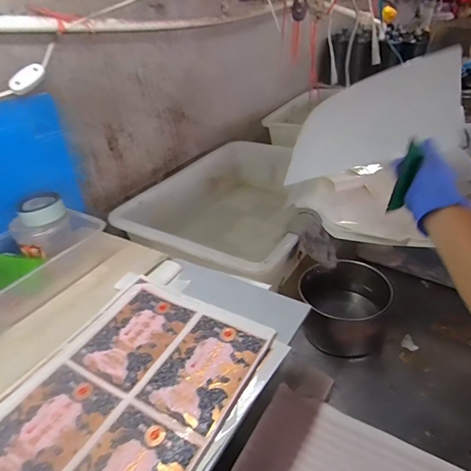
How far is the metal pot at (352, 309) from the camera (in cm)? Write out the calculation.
Opposite edges: (346, 260), (346, 358)
True span ≈ 16.3 cm
Apparent span = 358 - 260 = 98 px
Focal length ≈ 370 px
Distance = focal length · true span / apparent span = 370 · 16.3 / 98 = 61.5 cm
